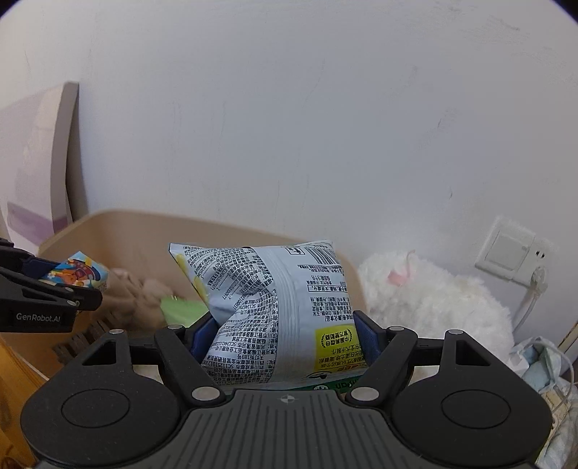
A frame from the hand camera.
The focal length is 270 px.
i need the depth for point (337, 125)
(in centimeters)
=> 30.5
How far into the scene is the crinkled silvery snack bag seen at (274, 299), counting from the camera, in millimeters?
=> 109
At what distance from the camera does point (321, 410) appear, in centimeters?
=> 5.2
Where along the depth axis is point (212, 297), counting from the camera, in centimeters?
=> 11.5
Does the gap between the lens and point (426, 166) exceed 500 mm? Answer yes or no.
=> no
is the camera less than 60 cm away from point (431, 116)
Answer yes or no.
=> yes
